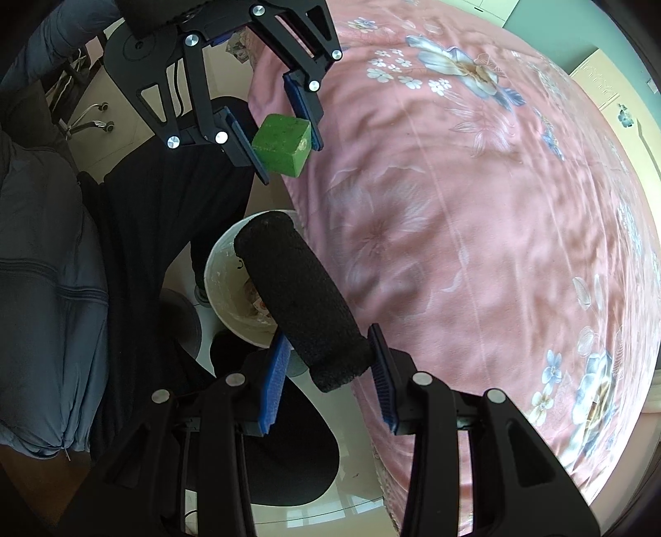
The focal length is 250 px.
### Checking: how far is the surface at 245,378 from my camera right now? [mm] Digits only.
78

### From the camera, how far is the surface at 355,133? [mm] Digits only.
227

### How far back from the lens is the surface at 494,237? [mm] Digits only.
196

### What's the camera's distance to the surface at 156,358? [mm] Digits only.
248

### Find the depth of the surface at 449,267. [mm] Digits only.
189

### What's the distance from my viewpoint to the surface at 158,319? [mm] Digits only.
296

